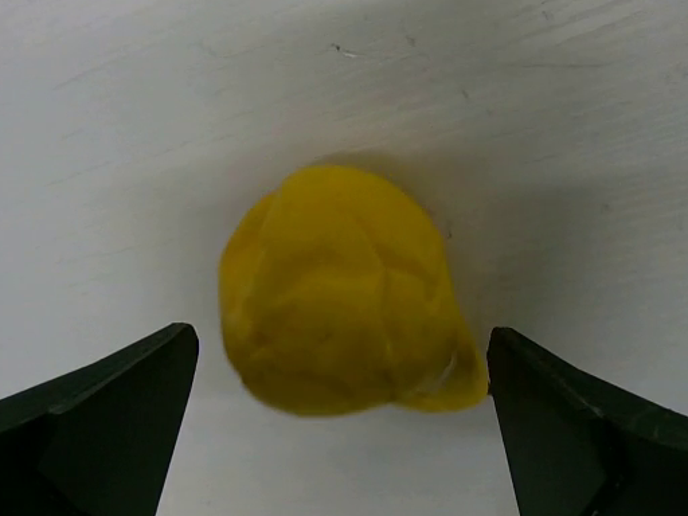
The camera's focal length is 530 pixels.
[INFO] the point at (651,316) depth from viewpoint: 15.3 centimetres
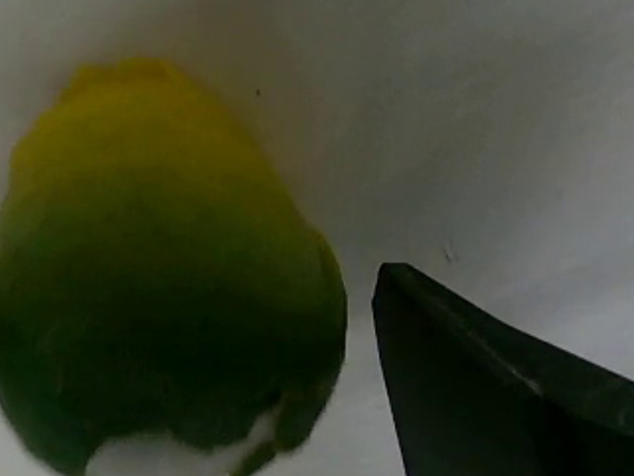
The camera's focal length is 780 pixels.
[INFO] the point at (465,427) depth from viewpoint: 10.6 centimetres
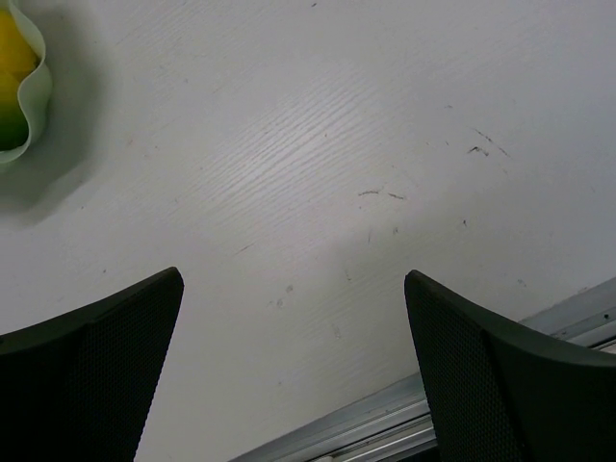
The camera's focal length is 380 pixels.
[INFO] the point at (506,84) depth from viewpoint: 27.4 centimetres
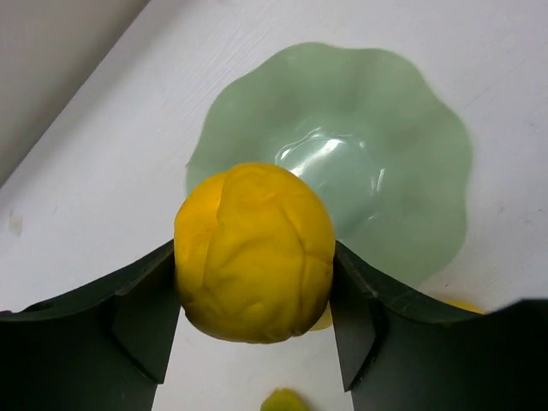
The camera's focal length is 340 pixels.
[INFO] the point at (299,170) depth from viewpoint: 32.5 centimetres
